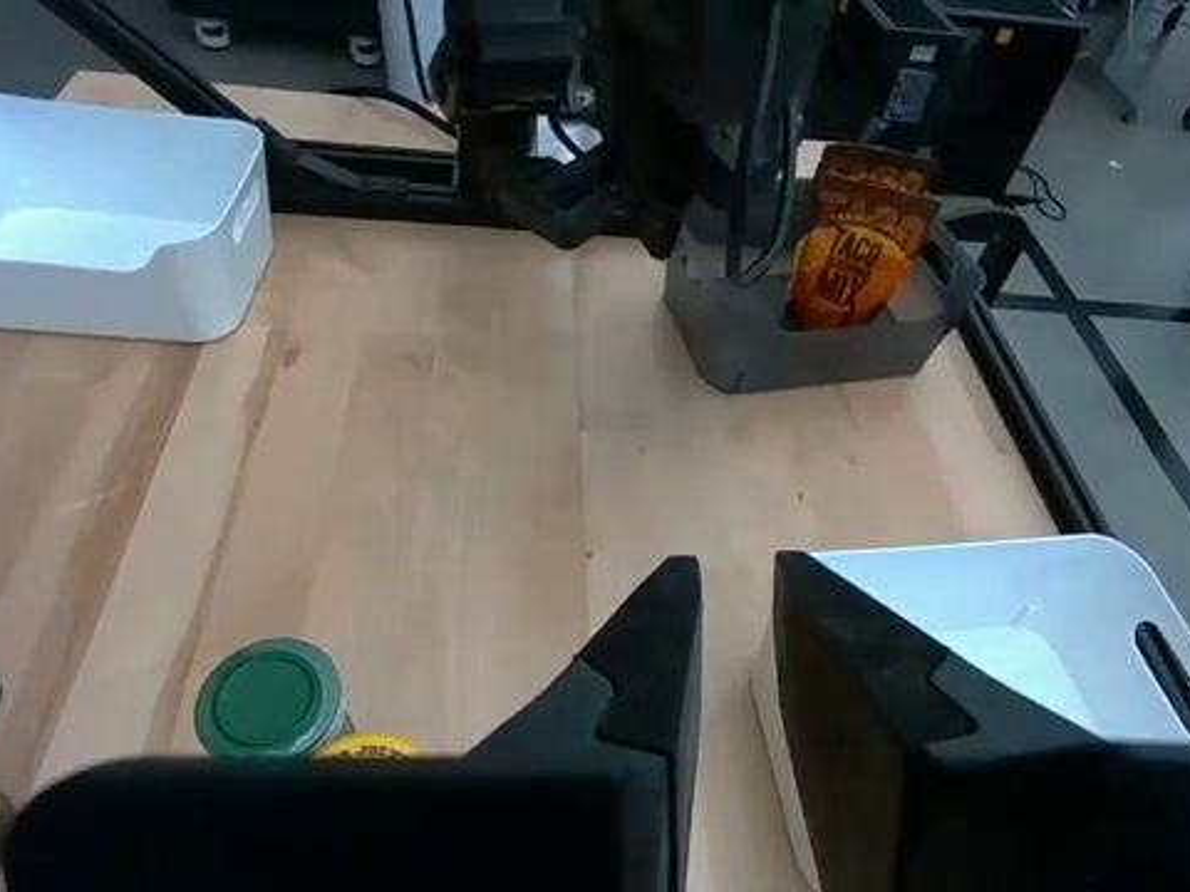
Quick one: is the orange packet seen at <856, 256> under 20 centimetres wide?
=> Yes.
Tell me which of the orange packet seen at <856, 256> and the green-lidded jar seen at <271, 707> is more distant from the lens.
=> The orange packet is the more distant one.
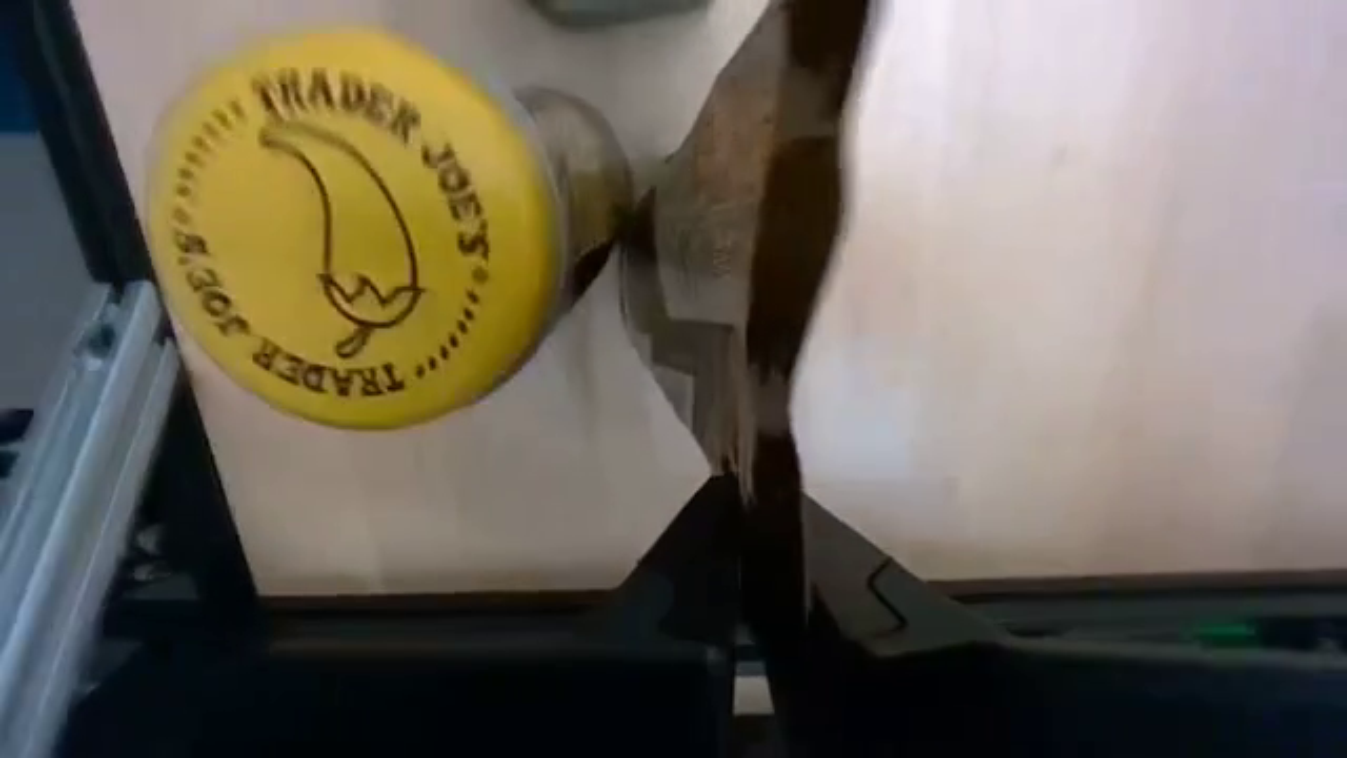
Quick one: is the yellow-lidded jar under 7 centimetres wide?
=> Yes.
